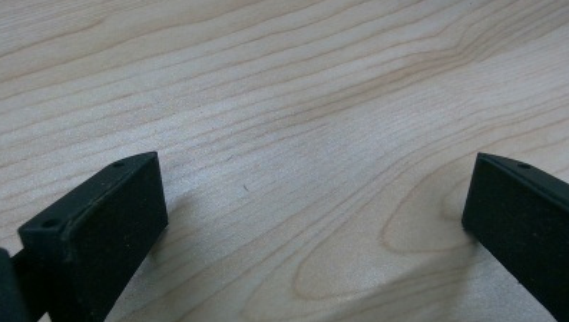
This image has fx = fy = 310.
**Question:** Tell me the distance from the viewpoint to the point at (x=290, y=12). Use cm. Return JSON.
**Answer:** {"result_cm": 13.3}

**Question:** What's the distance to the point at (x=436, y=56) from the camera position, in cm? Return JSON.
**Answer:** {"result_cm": 12.2}

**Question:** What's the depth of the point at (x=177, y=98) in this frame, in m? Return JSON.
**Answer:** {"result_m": 0.115}

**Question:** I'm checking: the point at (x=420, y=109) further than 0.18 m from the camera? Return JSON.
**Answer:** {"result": false}

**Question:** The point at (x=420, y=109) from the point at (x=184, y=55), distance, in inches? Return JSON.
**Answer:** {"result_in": 3.7}

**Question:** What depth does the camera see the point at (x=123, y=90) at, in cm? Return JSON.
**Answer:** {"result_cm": 11.7}

